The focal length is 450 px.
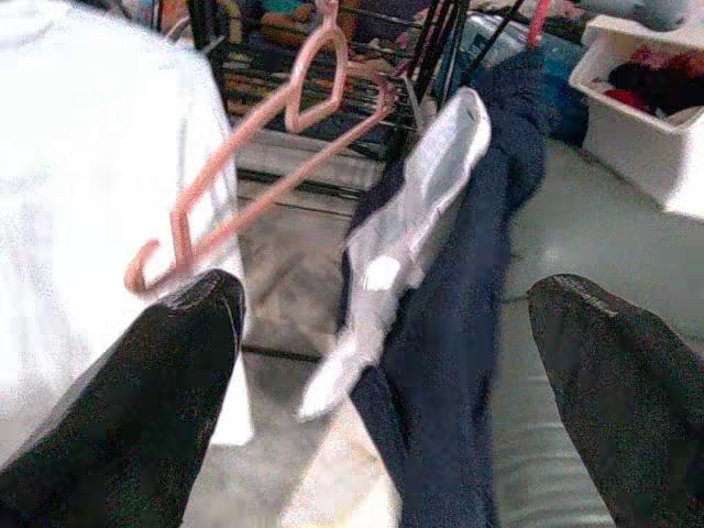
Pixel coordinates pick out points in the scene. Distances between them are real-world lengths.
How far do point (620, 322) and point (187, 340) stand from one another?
0.071 m

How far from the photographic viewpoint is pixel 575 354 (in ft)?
0.275

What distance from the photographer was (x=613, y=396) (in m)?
0.073

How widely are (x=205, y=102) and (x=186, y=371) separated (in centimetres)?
43.5

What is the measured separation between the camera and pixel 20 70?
0.310m

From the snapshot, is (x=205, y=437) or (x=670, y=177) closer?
(x=205, y=437)

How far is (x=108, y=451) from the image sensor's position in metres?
0.055

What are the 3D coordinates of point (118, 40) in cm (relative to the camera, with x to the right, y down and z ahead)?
(-19.0, -17.8, 35.7)

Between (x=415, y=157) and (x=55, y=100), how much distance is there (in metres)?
0.281

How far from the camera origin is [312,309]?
3.732ft

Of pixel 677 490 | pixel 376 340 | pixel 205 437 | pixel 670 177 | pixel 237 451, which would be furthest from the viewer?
pixel 237 451

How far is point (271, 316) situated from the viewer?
1102 mm

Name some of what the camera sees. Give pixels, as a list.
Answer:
- pale grey cloth [413,235]
- empty hanger [259,132]
- dark blue garment [473,331]

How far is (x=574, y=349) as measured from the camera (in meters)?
0.084

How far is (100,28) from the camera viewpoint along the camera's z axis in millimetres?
341

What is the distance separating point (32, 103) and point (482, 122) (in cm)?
32.9

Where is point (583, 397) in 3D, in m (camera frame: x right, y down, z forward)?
(0.043, 0.026, 0.082)

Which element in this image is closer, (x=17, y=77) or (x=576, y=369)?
(x=576, y=369)
